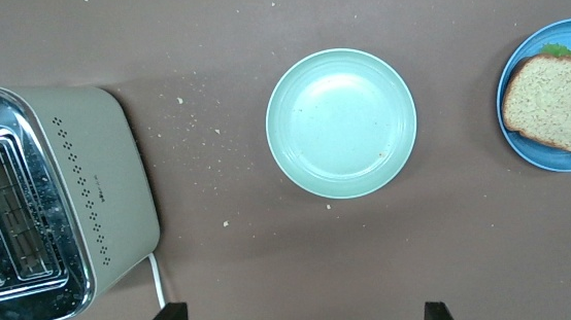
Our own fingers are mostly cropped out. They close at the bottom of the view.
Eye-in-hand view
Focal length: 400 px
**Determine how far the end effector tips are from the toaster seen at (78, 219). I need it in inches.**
13.5

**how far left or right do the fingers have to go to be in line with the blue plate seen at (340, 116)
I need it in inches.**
0.8 to the right

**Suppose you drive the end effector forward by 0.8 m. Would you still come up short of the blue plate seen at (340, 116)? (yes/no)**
No.

